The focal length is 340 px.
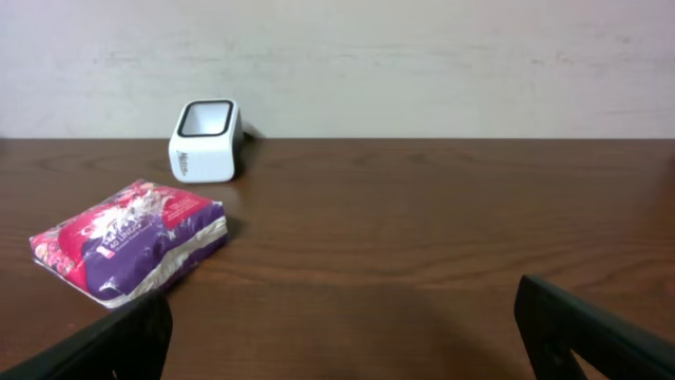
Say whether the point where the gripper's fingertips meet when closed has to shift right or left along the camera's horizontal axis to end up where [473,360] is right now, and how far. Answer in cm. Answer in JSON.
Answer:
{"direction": "right", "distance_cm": 10.4}

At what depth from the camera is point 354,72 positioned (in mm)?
541

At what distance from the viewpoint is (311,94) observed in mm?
565

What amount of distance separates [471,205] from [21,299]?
0.48 meters

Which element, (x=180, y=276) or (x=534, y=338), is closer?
(x=534, y=338)

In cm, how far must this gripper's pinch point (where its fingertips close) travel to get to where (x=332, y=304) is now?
21.6

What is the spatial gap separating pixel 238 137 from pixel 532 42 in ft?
1.50

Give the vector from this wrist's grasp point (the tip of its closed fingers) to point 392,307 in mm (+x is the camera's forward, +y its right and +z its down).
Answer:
(201, 51, 68)

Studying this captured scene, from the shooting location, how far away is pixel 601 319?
68mm

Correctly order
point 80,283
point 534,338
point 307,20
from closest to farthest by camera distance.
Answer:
1. point 534,338
2. point 80,283
3. point 307,20

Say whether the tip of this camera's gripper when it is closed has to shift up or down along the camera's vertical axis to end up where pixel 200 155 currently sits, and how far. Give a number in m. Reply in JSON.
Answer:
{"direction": "up", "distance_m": 0.079}

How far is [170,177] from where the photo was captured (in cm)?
50.0

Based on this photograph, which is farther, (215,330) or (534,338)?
(215,330)

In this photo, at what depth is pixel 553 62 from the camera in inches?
20.20

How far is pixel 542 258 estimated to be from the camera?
34.4cm

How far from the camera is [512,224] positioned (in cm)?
39.2

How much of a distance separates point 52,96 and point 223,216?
1.631 ft

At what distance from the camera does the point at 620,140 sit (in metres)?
0.57

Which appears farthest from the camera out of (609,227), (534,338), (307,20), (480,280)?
(307,20)

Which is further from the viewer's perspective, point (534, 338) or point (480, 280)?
point (480, 280)

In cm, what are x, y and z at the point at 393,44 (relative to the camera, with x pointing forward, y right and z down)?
(51.6, 9.0, -21.7)

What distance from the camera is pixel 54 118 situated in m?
0.62

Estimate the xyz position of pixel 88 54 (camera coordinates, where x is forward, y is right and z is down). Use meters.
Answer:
(0.558, -0.406, -0.221)

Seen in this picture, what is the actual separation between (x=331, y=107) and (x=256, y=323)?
15.18 inches

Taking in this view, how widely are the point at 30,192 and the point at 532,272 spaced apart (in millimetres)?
638

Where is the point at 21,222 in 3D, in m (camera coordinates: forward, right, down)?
(0.416, -0.384, 0.041)

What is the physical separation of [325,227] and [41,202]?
1.266ft
